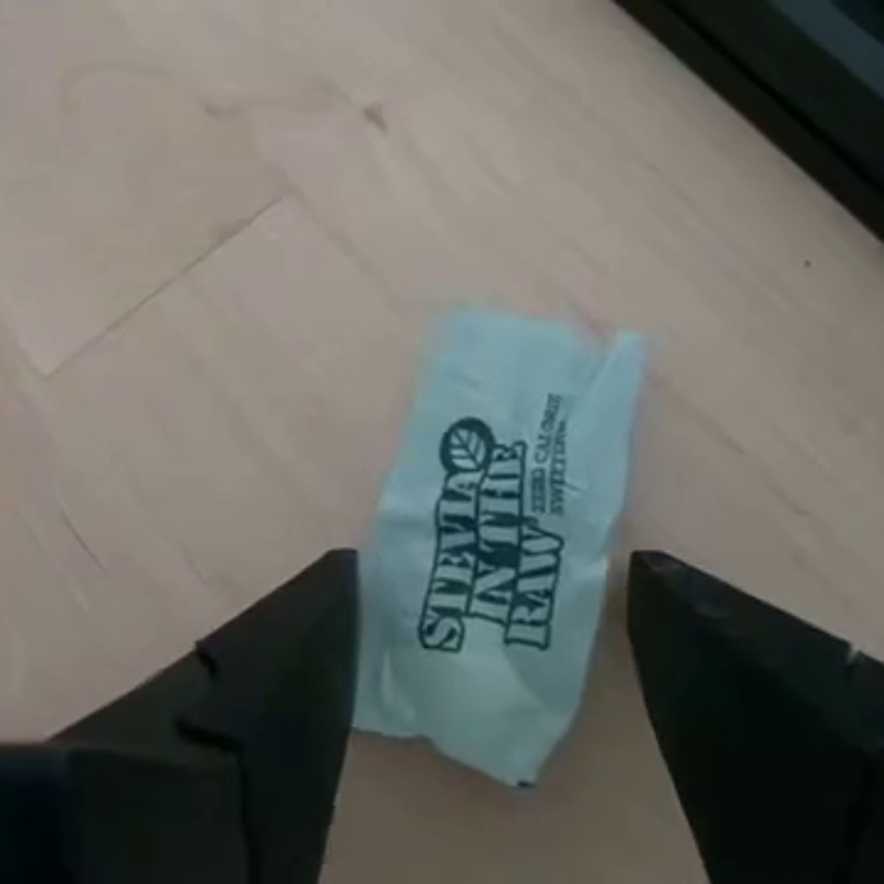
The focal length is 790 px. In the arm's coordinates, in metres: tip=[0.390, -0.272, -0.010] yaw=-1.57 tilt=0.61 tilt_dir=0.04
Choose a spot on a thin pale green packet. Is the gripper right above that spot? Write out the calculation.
Thin pale green packet: pixel (484, 556)
Going straight down, the gripper lands at: (491, 582)
Offset right in the picture ≈ -0.001 m
Offset up in the picture ≈ 0.003 m
Picture right, in the arm's axes = (cos(yaw), sin(yaw)) = (cos(-1.57), sin(-1.57)) = (0.001, -1.000)
Picture up, in the arm's axes = (-sin(yaw), cos(yaw)) = (1.000, 0.001)
Move = offset right * picture right + offset up * picture up = -0.001 * (0.001, -1.000) + 0.003 * (1.000, 0.001) = (0.003, 0.001) m
Target = tip + move = (0.390, -0.272) + (0.003, 0.001) = (0.393, -0.271) m
Distance to move = sqrt(0.003^2 + 0.001^2) = 0.003 m
Lined up (within 0.02 m)? 0.003 < 0.02, so yes
